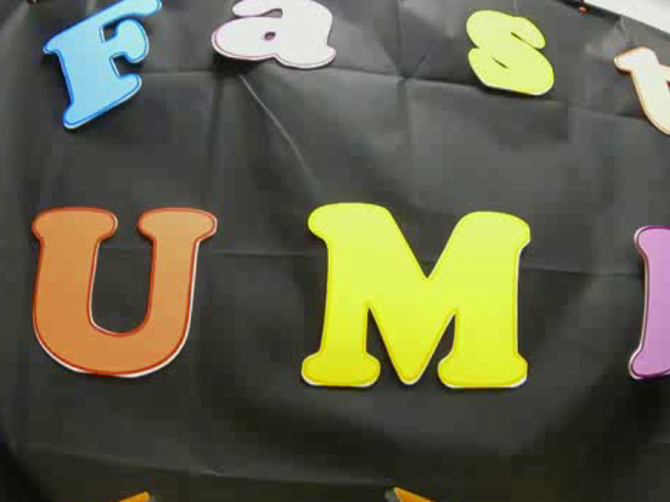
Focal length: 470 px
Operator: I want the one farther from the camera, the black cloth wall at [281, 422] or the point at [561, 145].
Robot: point at [561, 145]
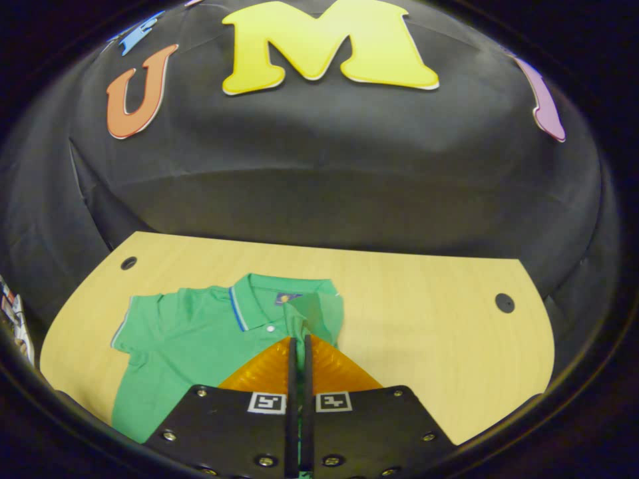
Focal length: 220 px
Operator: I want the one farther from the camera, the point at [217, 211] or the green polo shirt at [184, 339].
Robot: point at [217, 211]
